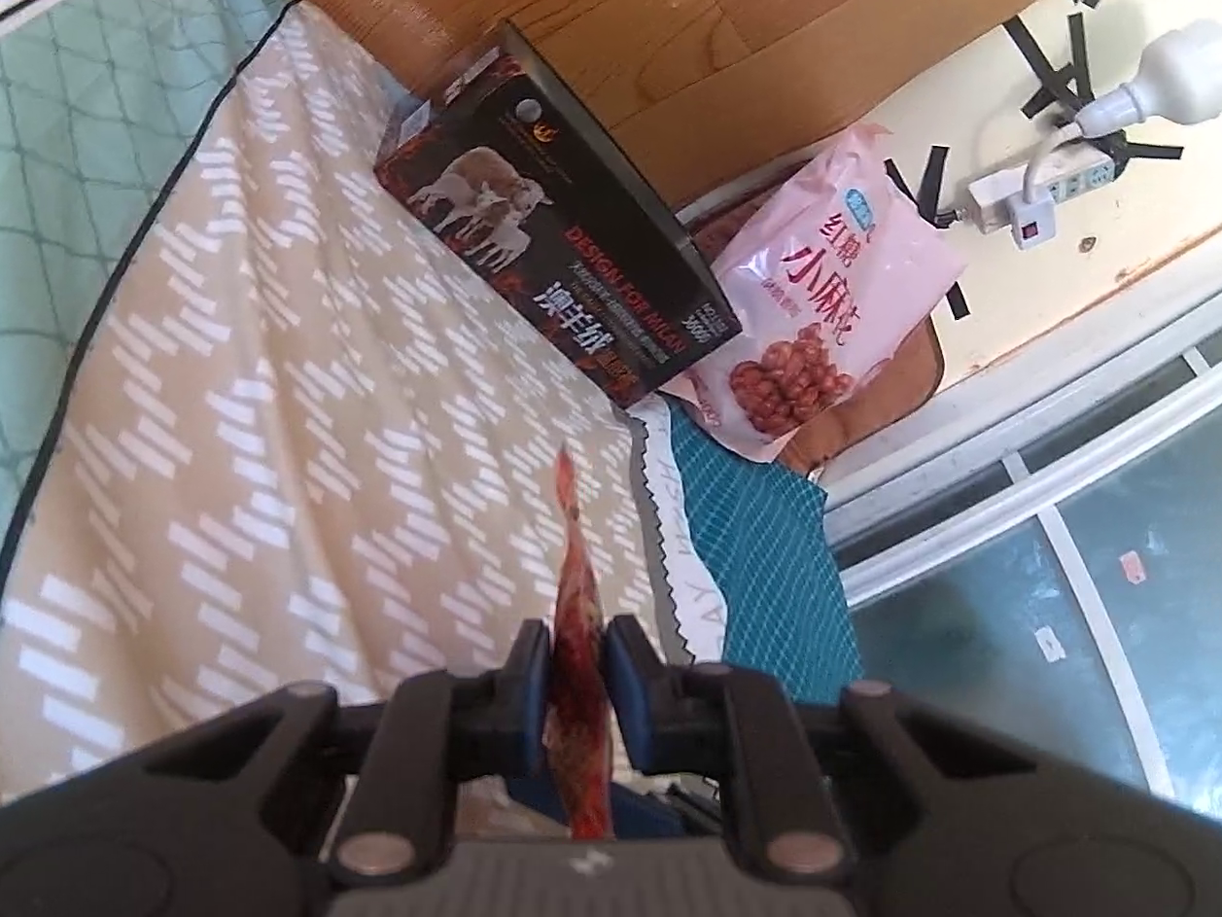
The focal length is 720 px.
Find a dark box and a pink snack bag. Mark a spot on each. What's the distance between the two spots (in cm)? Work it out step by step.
Dark box: at (504, 165), depth ≈ 30.8 cm
Pink snack bag: at (839, 266), depth ≈ 45.7 cm
Offset in the image plane ≈ 20.8 cm
Depth offset = 45.7 - 30.8 = 14.9 cm
Straight-line distance = √(offset in the image plane² + depth offset²) = √(20.8² + 14.9²) = 25.6 cm
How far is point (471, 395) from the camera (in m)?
0.28
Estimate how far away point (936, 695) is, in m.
0.67
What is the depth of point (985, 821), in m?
0.06
